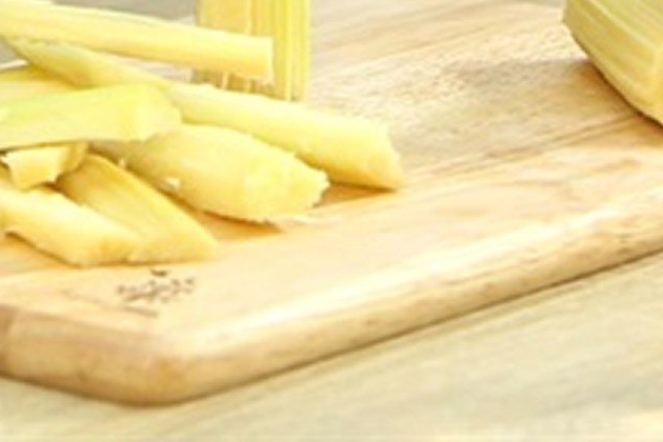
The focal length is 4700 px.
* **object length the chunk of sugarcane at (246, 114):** 0.11 meters
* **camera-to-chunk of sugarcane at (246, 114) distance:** 1.32 meters
